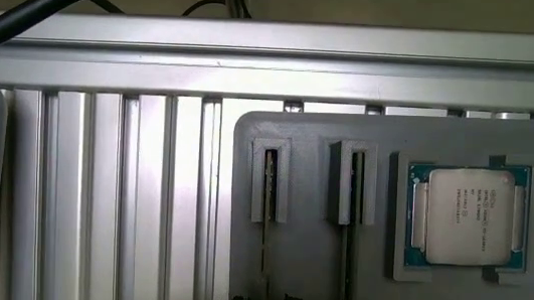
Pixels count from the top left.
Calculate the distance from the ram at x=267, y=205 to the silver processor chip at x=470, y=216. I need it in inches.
The distance is about 3.6 inches.
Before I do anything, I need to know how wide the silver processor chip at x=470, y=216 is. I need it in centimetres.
4.0 centimetres wide.
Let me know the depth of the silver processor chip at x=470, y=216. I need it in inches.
Close to 6.7 inches.
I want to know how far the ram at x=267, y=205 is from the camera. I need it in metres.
Around 0.159 metres.
